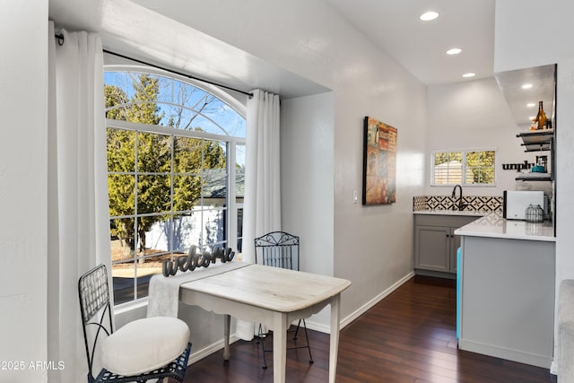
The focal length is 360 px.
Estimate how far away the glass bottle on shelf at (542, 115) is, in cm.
360.0
